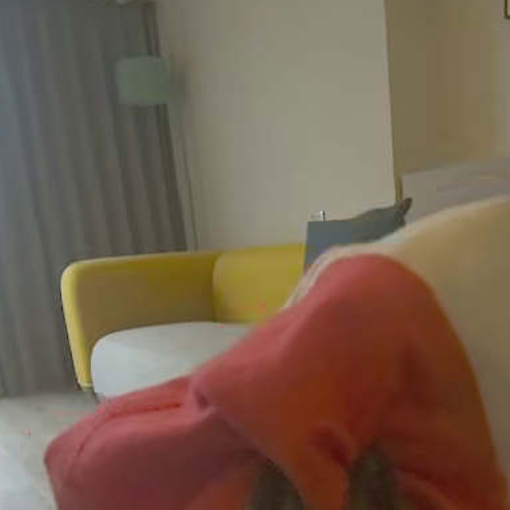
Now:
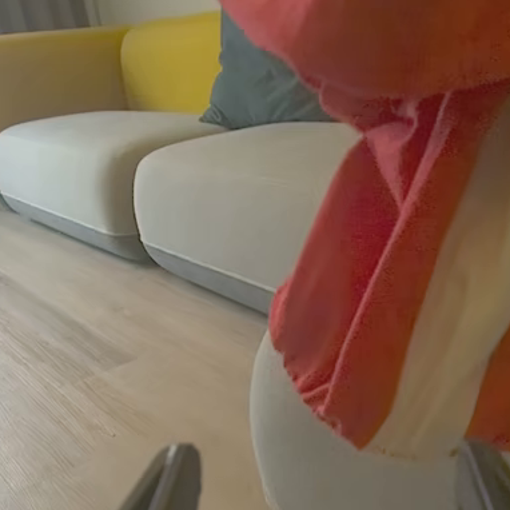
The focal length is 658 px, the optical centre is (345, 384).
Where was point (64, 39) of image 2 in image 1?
[165, 262]
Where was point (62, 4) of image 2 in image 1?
[165, 227]
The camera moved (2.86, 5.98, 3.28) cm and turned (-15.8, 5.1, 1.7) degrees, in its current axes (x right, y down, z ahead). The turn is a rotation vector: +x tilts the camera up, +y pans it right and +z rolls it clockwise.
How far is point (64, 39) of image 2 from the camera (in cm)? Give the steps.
Match in image 1: (165, 262)
Lens distortion: too large to triangulate
Depth ~ 247.2 cm
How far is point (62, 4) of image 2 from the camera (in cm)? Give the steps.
Match in image 1: (165, 227)
Lens distortion: too large to triangulate
Depth ~ 317.2 cm
